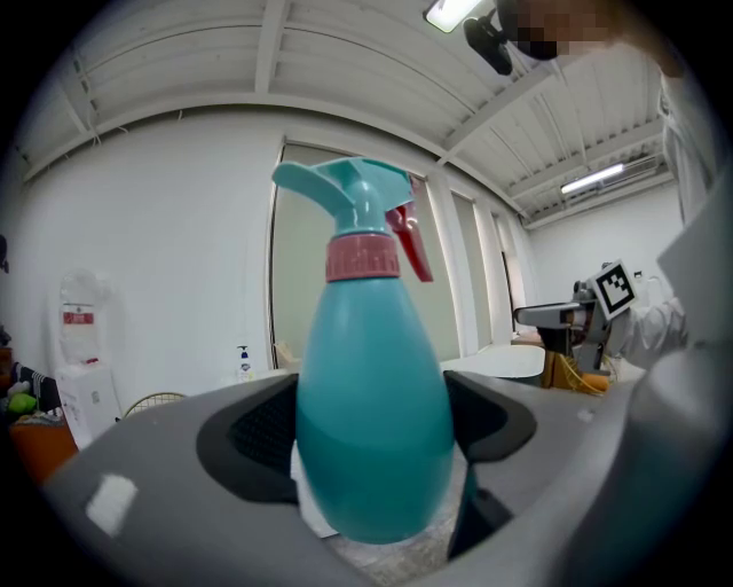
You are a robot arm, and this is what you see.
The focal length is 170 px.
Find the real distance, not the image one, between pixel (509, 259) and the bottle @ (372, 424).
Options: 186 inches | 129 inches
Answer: 129 inches
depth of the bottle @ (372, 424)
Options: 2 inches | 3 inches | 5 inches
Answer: 2 inches
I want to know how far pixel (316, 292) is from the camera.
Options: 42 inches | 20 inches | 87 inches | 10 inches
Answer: 42 inches
